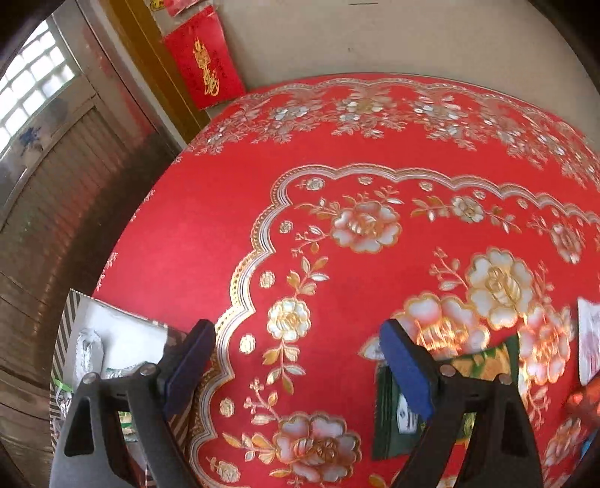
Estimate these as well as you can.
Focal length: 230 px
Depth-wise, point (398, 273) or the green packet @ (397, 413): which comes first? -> the green packet @ (397, 413)
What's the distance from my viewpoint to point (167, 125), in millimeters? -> 455 mm
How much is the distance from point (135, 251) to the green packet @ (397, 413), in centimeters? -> 28.6 cm
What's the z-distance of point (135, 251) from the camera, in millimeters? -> 222 mm
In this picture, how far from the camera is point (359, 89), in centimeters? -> 27.7 cm
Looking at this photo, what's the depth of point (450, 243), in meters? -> 0.129 m
